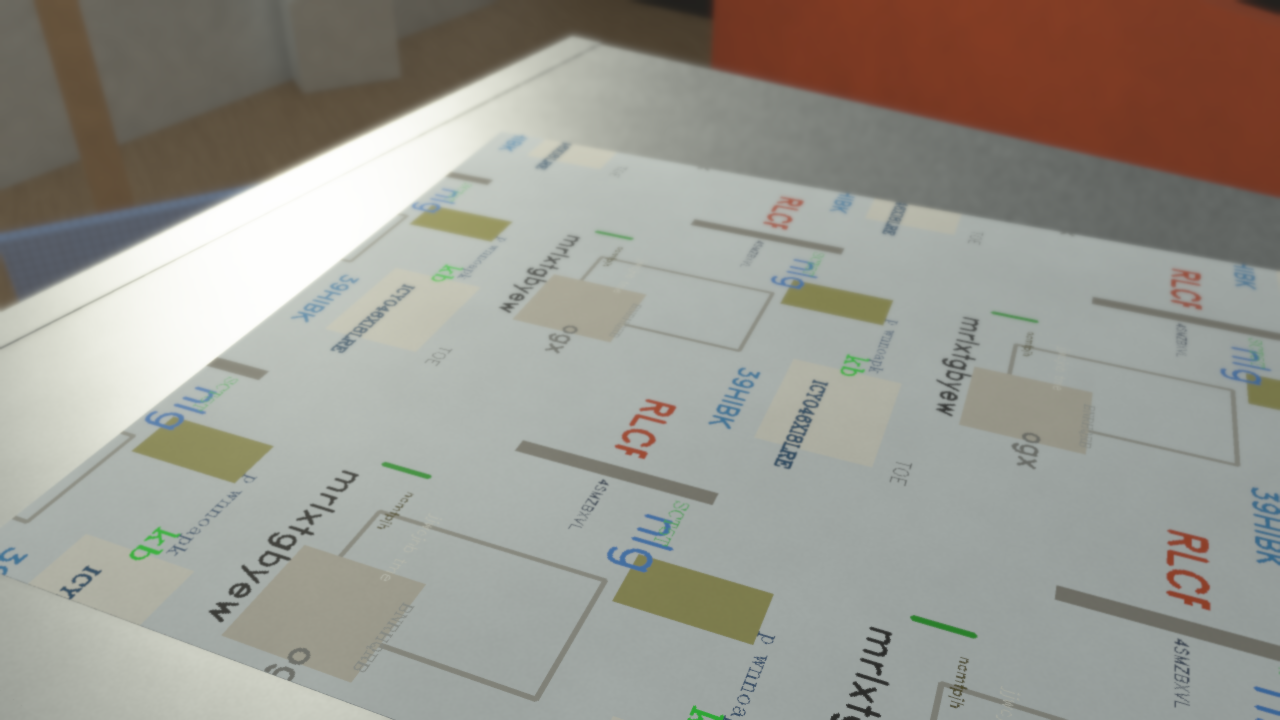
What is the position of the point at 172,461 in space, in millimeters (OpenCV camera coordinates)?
(-95, 21, 225)

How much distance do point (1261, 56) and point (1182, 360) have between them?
48.4 centimetres

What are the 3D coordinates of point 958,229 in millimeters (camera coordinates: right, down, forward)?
(89, -36, 310)

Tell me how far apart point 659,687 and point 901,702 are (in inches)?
1.53

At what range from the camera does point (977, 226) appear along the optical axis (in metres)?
0.31

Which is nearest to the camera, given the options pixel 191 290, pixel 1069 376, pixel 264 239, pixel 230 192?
pixel 1069 376

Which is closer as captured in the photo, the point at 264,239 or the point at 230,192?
the point at 264,239

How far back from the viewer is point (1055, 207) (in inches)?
12.68

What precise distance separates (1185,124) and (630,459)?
24.01 inches

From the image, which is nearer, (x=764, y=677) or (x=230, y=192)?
(x=764, y=677)

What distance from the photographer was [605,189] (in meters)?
0.33

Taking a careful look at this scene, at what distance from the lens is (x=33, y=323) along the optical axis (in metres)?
0.27

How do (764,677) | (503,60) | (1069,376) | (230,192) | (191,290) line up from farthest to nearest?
(503,60) → (230,192) → (191,290) → (1069,376) → (764,677)

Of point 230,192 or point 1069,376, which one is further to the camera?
point 230,192

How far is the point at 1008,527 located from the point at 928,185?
0.15m

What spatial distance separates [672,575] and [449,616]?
0.04 meters

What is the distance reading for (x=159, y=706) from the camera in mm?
176

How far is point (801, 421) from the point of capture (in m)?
0.24

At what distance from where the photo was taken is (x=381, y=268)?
28.9 cm

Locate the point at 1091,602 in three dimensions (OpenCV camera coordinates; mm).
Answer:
(80, 43, 196)

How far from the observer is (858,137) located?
36.2 cm

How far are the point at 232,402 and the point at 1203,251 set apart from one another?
0.828 feet

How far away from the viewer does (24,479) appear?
22.0cm
